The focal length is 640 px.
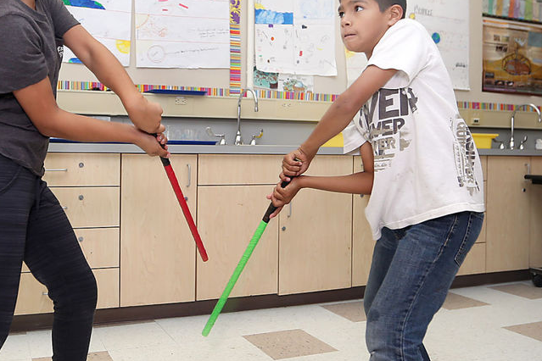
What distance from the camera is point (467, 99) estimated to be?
13.6ft

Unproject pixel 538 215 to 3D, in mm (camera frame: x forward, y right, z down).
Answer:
(3742, 1547, 207)

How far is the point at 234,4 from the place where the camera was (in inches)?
136

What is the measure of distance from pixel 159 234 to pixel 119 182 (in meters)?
0.28

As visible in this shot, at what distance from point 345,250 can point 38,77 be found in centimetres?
216

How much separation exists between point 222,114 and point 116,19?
702 mm

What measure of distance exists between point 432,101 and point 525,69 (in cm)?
328

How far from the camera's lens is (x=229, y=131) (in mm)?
3430

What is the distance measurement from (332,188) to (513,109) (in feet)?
10.2

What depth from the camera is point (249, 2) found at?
3484 millimetres

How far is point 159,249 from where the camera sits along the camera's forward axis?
2741 millimetres

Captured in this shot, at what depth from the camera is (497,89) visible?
13.9ft

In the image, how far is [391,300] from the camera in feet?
4.43

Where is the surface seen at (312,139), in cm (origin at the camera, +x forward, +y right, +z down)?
(145, 9, -9)

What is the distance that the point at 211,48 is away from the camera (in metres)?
3.39

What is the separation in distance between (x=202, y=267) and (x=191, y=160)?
476mm

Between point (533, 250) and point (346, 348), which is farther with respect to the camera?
point (533, 250)

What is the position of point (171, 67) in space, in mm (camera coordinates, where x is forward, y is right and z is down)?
(3301, -509, -577)

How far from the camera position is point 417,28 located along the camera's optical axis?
145cm

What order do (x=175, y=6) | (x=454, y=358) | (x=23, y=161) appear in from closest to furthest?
(x=23, y=161) → (x=454, y=358) → (x=175, y=6)

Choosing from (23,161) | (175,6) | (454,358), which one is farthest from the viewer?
(175,6)

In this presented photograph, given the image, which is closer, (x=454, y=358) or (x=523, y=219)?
(x=454, y=358)
